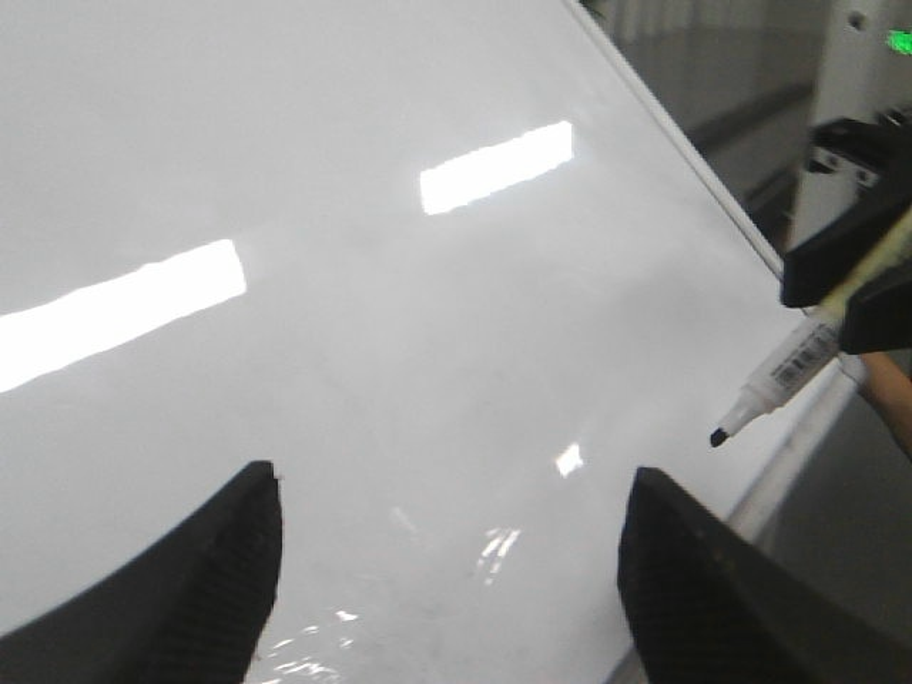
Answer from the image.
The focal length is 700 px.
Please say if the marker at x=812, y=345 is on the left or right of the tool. Pretty sure it's right.
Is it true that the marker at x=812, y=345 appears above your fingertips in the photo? Yes.
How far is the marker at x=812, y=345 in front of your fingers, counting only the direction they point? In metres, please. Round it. Roughly 0.12 m.
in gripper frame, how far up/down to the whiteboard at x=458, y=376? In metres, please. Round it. Shift 0.07 m down.
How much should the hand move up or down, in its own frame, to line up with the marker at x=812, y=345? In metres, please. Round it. Shift 0.02 m down.
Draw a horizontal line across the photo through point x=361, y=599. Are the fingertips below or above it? In the photo, the fingertips are above point x=361, y=599.
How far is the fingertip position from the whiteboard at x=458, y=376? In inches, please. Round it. It measures 9 in.
